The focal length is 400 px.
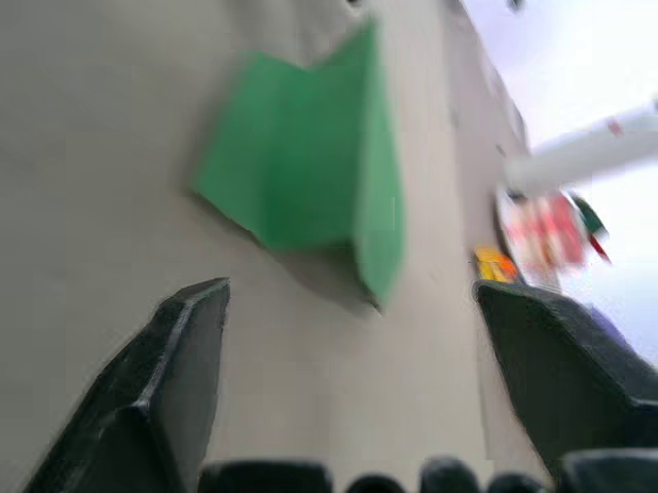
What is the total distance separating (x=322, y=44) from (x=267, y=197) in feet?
0.347

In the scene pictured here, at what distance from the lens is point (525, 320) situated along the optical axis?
0.080 meters

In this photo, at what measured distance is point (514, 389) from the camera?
8.6 cm

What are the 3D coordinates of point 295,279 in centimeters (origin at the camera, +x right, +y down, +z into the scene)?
(-1.1, 1.2, 13.5)

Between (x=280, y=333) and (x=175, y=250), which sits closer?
(x=175, y=250)

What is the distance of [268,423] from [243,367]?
0.056 ft

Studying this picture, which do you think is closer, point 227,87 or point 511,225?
point 227,87

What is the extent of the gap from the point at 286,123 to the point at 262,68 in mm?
23

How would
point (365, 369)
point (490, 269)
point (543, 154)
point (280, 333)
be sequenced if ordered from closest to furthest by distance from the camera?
point (280, 333), point (365, 369), point (490, 269), point (543, 154)

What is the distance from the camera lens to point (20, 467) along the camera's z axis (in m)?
0.065

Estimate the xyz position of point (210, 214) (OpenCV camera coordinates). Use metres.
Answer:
(-0.034, -0.008, 0.114)

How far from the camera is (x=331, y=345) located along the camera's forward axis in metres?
0.140

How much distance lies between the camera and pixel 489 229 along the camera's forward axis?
387 mm

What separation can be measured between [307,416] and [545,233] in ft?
1.224

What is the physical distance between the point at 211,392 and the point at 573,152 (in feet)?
1.876

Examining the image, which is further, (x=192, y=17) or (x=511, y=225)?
(x=511, y=225)

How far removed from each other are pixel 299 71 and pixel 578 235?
1.156 ft

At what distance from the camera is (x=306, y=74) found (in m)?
0.176

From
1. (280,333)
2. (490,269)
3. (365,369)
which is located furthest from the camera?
(490,269)

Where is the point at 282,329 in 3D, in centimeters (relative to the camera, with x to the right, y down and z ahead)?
(-1.4, 2.6, 12.3)

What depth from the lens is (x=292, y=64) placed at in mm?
172

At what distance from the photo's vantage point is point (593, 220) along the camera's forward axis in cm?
41.1

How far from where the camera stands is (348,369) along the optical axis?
0.468 ft
